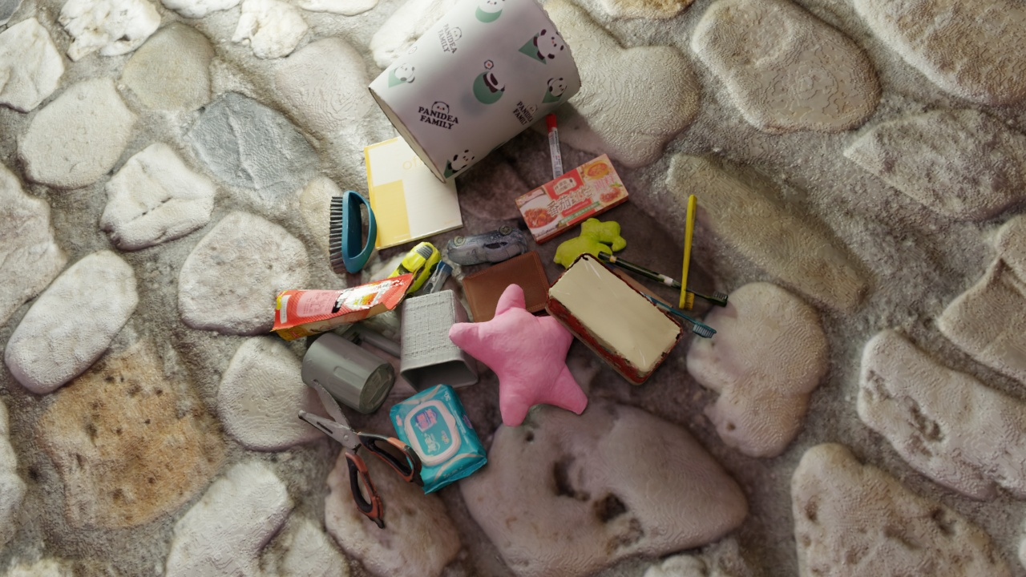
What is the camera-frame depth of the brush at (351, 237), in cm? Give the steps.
Edges: (350, 190), (350, 273)
Actual size across the line of sight ≈ 13.1 cm
Size in pixels = 273 - 190 = 83 px
Focal length ≈ 740 px
Depth = focal length * actual size / size in pixels = 740 * 13.1 / 83 = 116.8 cm
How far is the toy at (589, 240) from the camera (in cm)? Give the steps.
Edges: (553, 261), (624, 239)
Actual size across the line of sight ≈ 10.6 cm
Size in pixels = sqrt((624 - 553)^2 + (261 - 239)^2) = 74 px
Depth = focal length * actual size / size in pixels = 740 * 10.6 / 74 = 106.0 cm
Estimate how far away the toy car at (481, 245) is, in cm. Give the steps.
Edges: (443, 255), (525, 236)
Actual size across the line of sight ≈ 12.4 cm
Size in pixels = sqrt((525 - 443)^2 + (255 - 236)^2) = 84 px
Depth = focal length * actual size / size in pixels = 740 * 12.4 / 84 = 109.2 cm
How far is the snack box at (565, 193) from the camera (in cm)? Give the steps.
Edges: (525, 223), (618, 175)
Actual size across the line of sight ≈ 15.6 cm
Size in pixels = sqrt((618 - 525)^2 + (223 - 175)^2) = 105 px
Depth = focal length * actual size / size in pixels = 740 * 15.6 / 105 = 109.9 cm
